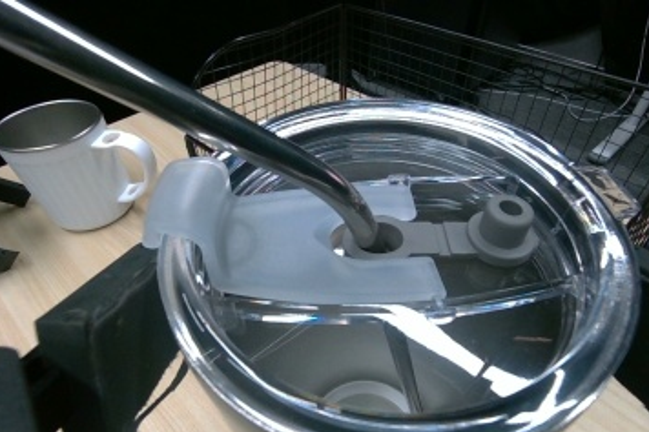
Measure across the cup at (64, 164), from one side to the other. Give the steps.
Real span ≈ 9.2 cm
Opposite edges: (33, 196), (105, 124)
Span in the image = sqrt((105 - 33)^2 + (196 - 124)^2) = 102 px
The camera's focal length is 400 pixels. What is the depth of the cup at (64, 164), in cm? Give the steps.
Distance = focal length * real span / span in the image = 400 * 9.2 / 102 = 36.1 cm
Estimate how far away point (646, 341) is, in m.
0.071
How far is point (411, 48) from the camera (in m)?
1.639
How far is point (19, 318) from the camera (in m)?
0.324
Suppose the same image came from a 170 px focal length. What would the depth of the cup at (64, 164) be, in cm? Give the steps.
Distance = focal length * real span / span in the image = 170 * 9.2 / 102 = 15.3 cm
